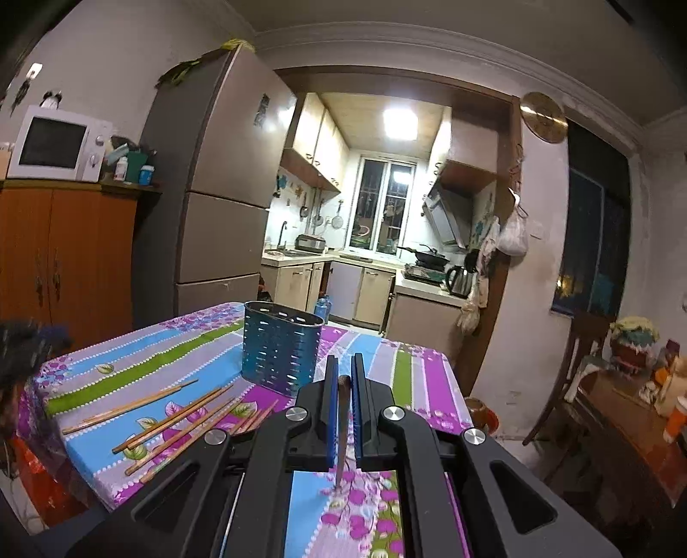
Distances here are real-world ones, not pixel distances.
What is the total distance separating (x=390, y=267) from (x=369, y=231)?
79.7cm

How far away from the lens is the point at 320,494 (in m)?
0.24

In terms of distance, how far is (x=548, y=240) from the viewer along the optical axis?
3.730 ft

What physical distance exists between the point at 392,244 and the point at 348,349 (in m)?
3.08

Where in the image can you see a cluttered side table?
(636, 412)

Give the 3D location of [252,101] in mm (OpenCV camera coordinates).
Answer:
(-399, -848, 902)

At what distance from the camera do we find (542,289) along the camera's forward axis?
118.6cm

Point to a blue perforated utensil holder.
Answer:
(281, 348)

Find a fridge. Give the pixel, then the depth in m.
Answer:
(223, 193), 0.969 m

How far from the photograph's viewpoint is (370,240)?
3.63 m

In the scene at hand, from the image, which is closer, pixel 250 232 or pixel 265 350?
pixel 265 350

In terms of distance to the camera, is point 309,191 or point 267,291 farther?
point 309,191

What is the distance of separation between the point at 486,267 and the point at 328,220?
2.58 metres

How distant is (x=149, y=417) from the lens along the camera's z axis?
279 millimetres

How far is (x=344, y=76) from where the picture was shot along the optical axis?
1259mm

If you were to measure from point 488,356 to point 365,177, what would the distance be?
298.1 centimetres

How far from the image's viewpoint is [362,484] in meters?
0.26

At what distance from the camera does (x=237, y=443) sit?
71mm

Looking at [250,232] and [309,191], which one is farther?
[309,191]

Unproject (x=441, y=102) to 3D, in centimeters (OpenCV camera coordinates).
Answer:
(66.1, -126.4, 132.9)
